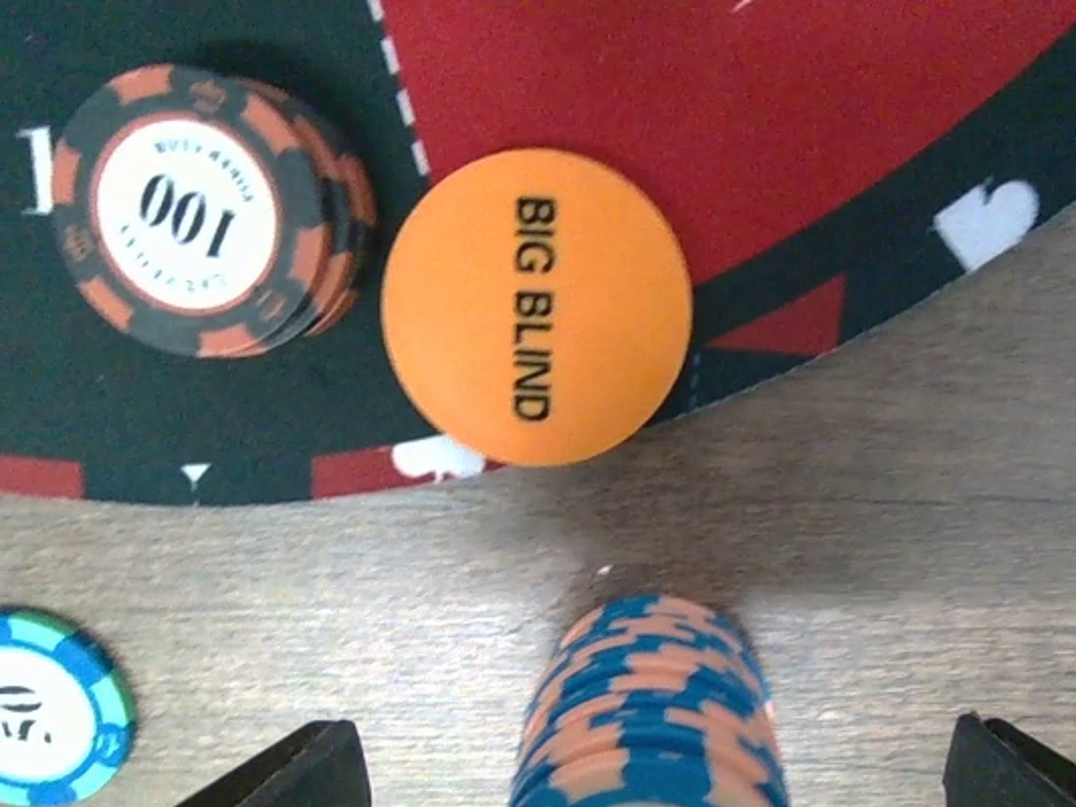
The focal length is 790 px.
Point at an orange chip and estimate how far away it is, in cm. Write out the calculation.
Location: (535, 291)
Edge pixels: (536, 150), (536, 465)
Size in the image = 465 - 150 = 315 px
Physical size ~ 4.9 cm
Distance from the camera = focal length * physical size / size in the image = 790 * 4.9 / 315 = 12.3 cm
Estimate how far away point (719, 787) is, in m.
0.096
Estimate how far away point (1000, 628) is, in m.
0.141
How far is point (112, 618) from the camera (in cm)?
14.5
